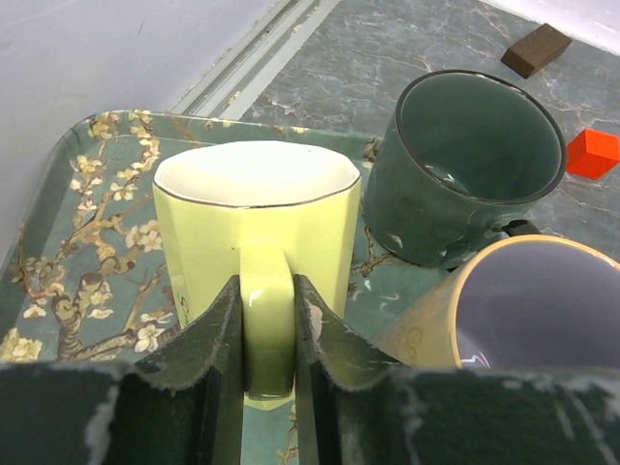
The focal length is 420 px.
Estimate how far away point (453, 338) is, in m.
0.14
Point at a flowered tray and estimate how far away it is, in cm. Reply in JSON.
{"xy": [79, 302], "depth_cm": 25.1}
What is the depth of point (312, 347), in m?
0.09
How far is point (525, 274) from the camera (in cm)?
16.7
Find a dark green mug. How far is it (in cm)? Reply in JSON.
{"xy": [470, 160], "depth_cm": 27.6}
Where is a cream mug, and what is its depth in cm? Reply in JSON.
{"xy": [542, 305], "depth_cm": 17.7}
